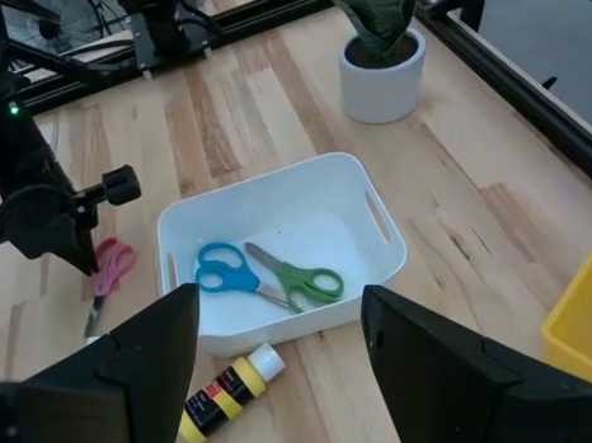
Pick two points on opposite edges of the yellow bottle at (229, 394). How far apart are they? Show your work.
True size ≈ 3.2 cm
Edges: (216, 378), (241, 409)
Apparent size = √((241 − 216)² + (409 − 378)²) = 40 px
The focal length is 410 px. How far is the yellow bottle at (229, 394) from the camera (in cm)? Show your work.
Distance from the camera = focal length × true size / apparent size = 410 × 3.2 / 40 = 32.8 cm
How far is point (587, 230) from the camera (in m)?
0.372
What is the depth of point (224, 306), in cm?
40.8
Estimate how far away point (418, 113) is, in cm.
50.2
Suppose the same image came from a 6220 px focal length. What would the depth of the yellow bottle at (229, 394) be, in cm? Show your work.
Distance from the camera = focal length × true size / apparent size = 6220 × 3.2 / 40 = 497.6 cm
